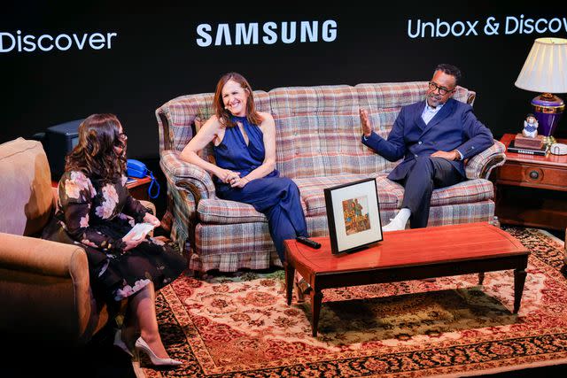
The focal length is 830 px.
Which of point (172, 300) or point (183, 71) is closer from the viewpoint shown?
point (172, 300)

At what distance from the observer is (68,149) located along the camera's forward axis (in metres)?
5.43

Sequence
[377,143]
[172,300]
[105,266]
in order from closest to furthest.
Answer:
1. [105,266]
2. [172,300]
3. [377,143]

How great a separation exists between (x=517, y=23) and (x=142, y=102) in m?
3.16

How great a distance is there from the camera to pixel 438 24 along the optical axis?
265 inches

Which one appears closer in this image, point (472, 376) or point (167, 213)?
point (472, 376)

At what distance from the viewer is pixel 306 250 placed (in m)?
4.60

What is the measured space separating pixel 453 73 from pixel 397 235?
58.9 inches

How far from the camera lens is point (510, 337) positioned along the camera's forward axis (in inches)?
177

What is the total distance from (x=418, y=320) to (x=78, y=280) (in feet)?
6.31

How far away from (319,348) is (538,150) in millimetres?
2724

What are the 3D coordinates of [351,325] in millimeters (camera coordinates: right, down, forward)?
(375, 754, 4609)

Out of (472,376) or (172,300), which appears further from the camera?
(172,300)

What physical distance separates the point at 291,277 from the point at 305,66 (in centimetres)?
225

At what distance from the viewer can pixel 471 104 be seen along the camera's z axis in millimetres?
6270

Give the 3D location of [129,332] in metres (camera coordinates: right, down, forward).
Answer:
(-0.78, 0.72, 4.21)

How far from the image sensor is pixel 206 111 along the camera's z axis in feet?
18.6

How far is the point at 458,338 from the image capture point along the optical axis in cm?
448

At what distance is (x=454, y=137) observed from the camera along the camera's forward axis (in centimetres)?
589

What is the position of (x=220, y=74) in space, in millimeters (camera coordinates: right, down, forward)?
(-475, -857, 6254)

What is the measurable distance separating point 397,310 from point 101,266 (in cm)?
175

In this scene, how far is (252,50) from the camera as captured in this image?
6.30 metres

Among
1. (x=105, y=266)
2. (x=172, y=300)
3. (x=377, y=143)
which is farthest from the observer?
(x=377, y=143)
